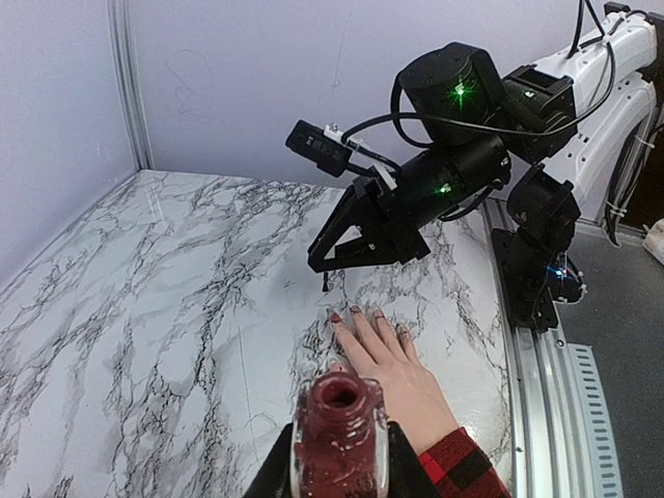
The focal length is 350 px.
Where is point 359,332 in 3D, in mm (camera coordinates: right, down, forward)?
(21, 77, 348)

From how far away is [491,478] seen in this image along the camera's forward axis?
8.02 inches

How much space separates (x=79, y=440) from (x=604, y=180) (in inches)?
34.66

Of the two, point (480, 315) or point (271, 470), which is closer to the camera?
point (271, 470)

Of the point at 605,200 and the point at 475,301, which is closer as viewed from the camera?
the point at 475,301

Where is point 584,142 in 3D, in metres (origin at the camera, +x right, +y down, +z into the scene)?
(0.288, -0.132, 0.325)

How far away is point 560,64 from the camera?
0.837 ft

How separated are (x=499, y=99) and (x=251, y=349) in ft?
1.08

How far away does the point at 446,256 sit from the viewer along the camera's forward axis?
1.557 ft

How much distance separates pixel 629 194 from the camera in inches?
19.85

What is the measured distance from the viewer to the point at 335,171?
28.3 centimetres

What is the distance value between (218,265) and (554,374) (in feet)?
1.43

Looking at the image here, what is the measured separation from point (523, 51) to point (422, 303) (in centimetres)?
44.0

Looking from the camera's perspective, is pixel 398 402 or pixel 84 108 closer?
pixel 398 402

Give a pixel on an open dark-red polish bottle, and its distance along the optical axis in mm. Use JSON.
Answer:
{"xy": [341, 430], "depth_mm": 64}

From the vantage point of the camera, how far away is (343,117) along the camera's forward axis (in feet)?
1.94

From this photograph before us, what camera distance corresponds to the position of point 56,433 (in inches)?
9.46

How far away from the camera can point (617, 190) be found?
515 mm
